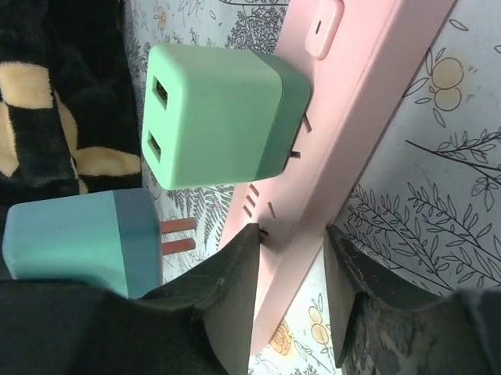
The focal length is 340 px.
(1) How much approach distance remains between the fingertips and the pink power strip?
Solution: 13 mm
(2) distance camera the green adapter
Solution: 93 mm
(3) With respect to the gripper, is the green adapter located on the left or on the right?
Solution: Left
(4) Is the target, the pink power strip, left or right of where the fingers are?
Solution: Right
